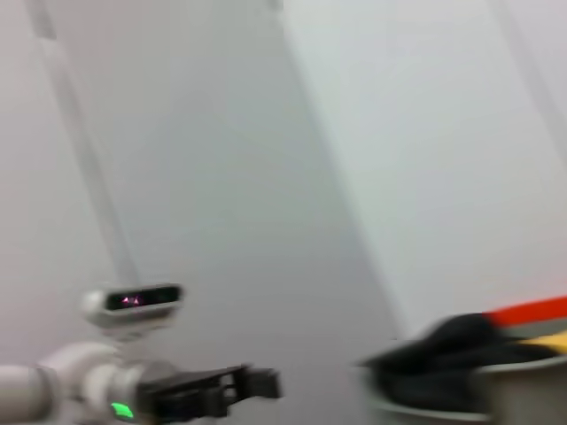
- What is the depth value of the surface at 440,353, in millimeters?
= 519
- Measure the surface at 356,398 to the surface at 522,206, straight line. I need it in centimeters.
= 35.9
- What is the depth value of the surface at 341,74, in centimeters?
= 83.1
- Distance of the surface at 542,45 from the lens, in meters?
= 0.598
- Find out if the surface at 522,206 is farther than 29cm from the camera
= yes
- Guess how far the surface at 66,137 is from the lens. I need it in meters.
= 0.709
